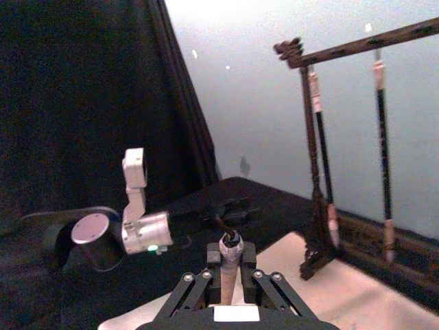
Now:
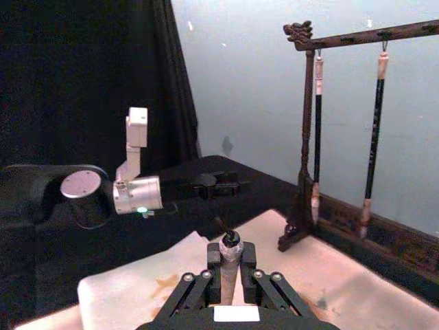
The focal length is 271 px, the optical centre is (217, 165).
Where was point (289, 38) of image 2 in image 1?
[281, 57]
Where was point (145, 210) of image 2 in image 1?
[155, 247]
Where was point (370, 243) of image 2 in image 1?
[401, 268]
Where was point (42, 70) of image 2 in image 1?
[61, 116]
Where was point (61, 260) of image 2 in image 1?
[84, 303]
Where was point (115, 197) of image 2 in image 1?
[124, 238]
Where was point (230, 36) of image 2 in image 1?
[232, 59]
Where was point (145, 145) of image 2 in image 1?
[144, 185]
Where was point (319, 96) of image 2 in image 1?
[319, 113]
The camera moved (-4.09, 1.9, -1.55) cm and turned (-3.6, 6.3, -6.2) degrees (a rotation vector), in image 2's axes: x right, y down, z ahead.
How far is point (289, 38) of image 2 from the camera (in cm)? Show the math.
Same point in image 1: (281, 57)
Lens distortion: small
Corrected for the turn = (281, 57) rotated by (3.6, -6.3, 6.2) degrees = (264, 45)
Parallax in x = 264 - 289 = -25 px
Pixels from centre = 264 - 217 = 47 px
Depth = (focal length * move right - pixels from centre * move ahead) / parallax = (271 * (-4.09) - 47 * (-1.55)) / (-25) = (-1108.39 - (-72.85)) / (-25) = -1035.54 / (-25) = 41.4 cm
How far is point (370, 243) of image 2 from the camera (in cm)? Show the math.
Same point in image 1: (401, 268)
Lens distortion: small
Corrected for the turn = (401, 268) rotated by (3.6, -6.3, 6.2) degrees = (347, 259)
Parallax in x = 347 - 370 = -23 px
Pixels from centre = 347 - 217 = 130 px
Depth = (focal length * move right - pixels from centre * move ahead) / parallax = (271 * (-4.09) - 130 * (-1.55)) / (-23) = (-1108.39 - (-201.5)) / (-23) = -906.89 / (-23) = 39.4 cm
